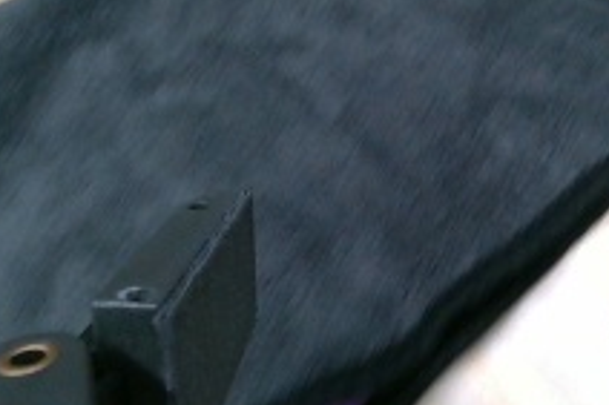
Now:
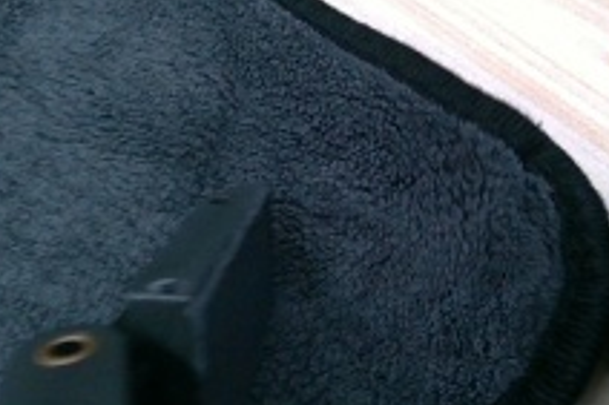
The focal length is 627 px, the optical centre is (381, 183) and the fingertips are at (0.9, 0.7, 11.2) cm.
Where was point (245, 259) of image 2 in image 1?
[549, 14]
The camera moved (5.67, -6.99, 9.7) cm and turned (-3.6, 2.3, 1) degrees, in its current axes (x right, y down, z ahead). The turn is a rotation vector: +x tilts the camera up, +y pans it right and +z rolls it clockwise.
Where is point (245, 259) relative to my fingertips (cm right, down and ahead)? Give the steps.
Match in image 1: (549, 14)
Lens distortion: small
Without the rotation = (549, 14) rotated by (3.6, -2.3, -1) degrees = (522, -30)
Parallax in y = -30 − 259 = -289 px
Pixels from centre = -30 − 183 = -213 px
Depth = (focal length × move down − pixels from centre × move ahead) / parallax = (627 × (-6.99) − (-213) × 9.7) / (-289) = (-4382.73 − (-2066.1)) / (-289) = -2316.63 / (-289) = 8.0 cm
Right of the camera = (x − centre x) × depth / focal length = (245 − 381) × 8.0 / 627 = -1.7 cm
Down from the camera = (y − centre y) × depth / focal length = (259 − 183) × 8.0 / 627 = 1.0 cm
Offset = (right, down, depth) − fingertips = (-1.7, 1.0, 8.0) − (0.9, 0.7, 11.2) = (-2.6, 0.3, -3.2) cm
Between the fingers? maybe
